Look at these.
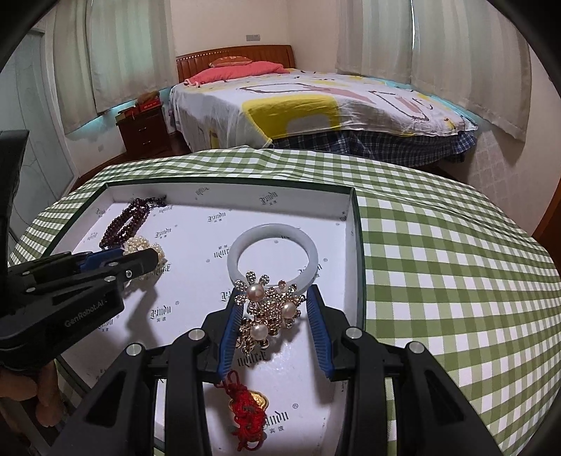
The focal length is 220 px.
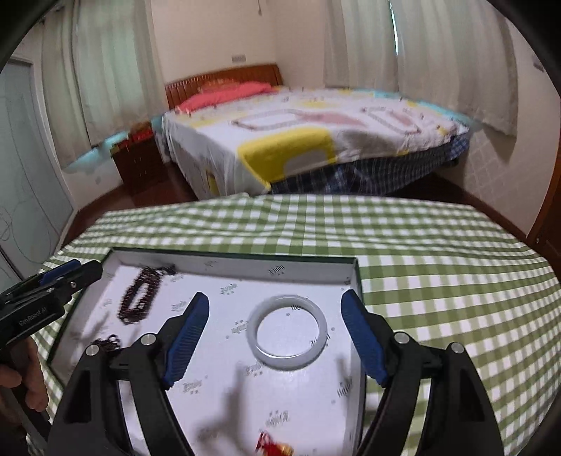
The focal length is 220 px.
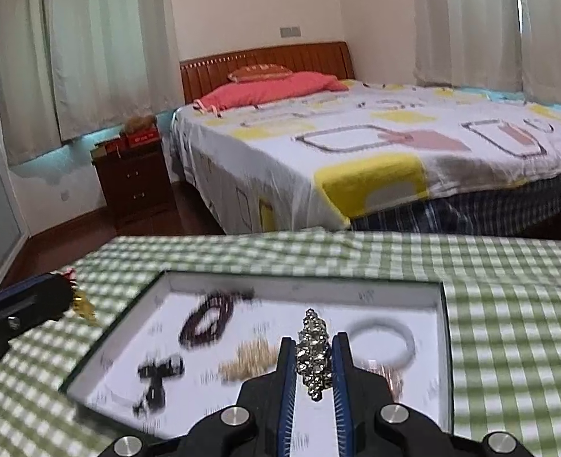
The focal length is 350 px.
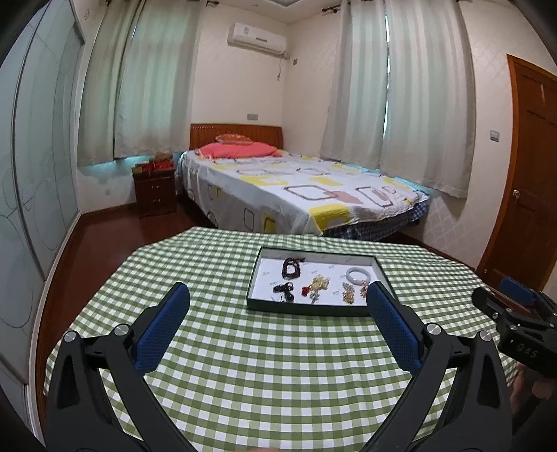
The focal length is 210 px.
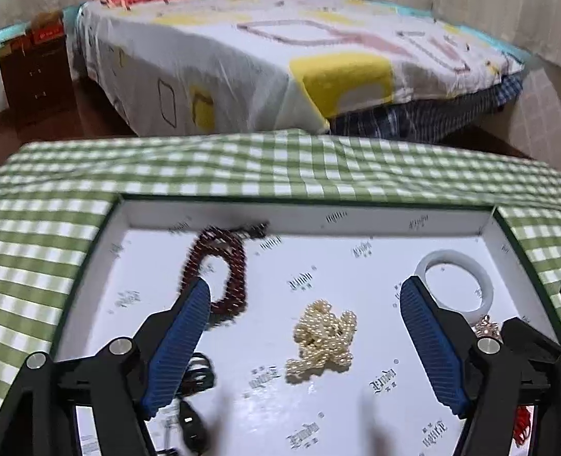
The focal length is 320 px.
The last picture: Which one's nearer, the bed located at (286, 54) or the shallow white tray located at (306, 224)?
shallow white tray
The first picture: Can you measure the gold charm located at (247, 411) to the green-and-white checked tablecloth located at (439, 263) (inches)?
7.5
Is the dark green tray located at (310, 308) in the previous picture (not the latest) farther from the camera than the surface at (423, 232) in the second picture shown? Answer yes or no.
Yes
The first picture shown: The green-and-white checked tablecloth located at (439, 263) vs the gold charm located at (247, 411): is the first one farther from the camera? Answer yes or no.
Yes
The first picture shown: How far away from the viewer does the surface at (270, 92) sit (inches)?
16.9
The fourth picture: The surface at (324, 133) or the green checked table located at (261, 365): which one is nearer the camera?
green checked table located at (261, 365)
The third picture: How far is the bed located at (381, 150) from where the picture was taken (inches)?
25.4
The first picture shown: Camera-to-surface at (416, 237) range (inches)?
6.9
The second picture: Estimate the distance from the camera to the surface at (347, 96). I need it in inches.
40.9
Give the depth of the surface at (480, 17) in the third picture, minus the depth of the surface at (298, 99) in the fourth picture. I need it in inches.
-49.7
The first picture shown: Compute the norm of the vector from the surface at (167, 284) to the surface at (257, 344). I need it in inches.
3.5
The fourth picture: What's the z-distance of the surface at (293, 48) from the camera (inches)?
94.2
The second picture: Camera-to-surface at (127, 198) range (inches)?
68.0
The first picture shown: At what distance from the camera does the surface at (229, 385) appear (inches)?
3.6
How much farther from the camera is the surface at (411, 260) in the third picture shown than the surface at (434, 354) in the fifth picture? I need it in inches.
14.5
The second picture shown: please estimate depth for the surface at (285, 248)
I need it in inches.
9.2
